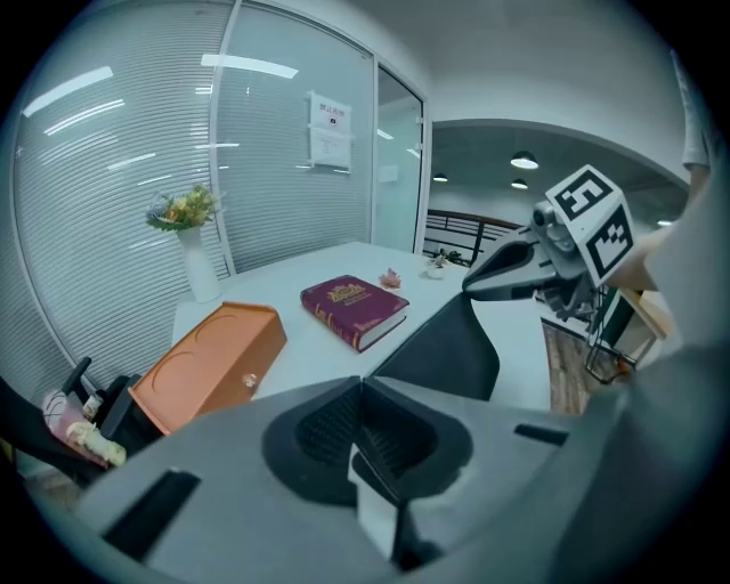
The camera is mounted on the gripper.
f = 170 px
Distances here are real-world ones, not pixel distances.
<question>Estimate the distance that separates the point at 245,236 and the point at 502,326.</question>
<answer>1103 millimetres.</answer>
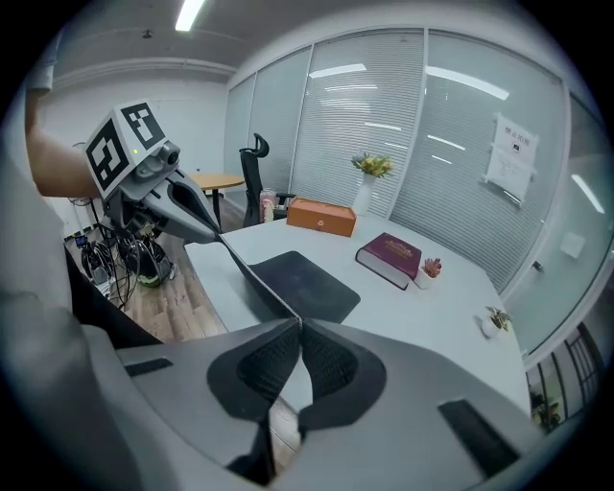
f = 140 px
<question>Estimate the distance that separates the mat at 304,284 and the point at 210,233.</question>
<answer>193 millimetres.</answer>
